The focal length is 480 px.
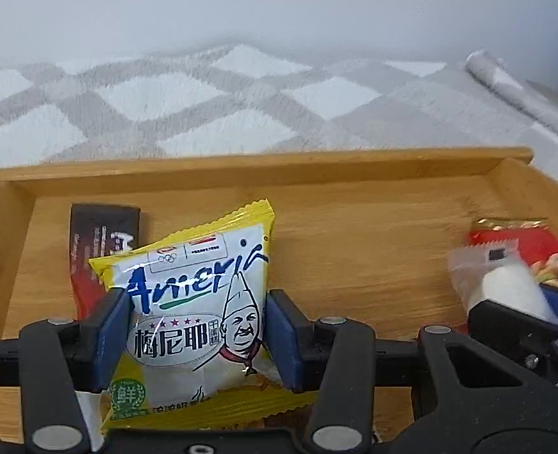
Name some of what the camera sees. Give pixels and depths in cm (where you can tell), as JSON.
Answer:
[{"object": "printed chef", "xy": [241, 327], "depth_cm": 14.6}, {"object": "dark brown stick sachet", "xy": [98, 245]}]

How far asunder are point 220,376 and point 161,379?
1.8cm

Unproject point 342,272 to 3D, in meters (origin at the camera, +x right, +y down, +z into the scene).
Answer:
(0.033, 0.023, 0.243)

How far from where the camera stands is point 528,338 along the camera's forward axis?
0.470ft

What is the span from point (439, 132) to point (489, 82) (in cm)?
14.7

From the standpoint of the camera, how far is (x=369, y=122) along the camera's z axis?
0.38 m

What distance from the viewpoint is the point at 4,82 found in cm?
40.0

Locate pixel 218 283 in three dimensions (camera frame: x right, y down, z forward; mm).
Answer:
(-19, 18, 151)

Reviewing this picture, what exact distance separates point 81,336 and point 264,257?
0.231ft

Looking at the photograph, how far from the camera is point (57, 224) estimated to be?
245 millimetres

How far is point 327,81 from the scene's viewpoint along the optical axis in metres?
0.44

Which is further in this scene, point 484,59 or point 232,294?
point 484,59

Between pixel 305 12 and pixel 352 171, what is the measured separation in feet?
0.91

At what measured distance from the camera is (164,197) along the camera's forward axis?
268 millimetres

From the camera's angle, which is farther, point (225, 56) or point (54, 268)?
point (225, 56)

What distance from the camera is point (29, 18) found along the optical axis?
16.66 inches

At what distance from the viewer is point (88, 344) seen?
0.10 m

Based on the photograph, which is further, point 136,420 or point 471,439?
point 136,420
